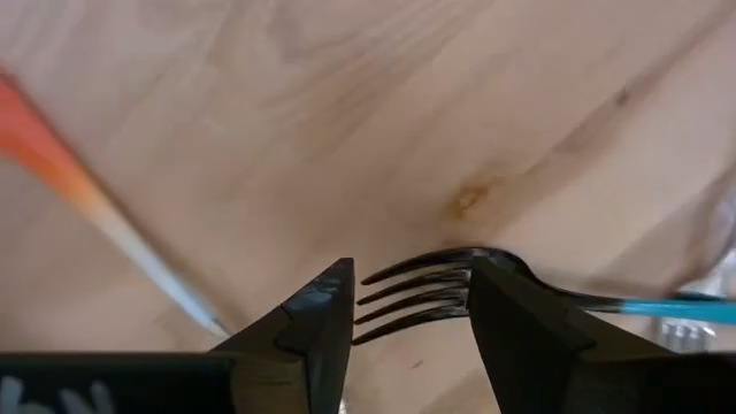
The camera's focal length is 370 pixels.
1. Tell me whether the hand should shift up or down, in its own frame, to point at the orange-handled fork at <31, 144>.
You'd move up.
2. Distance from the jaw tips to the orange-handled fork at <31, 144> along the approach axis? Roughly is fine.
Looks like 1 centimetre.
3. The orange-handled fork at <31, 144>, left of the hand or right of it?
I'm going with left.
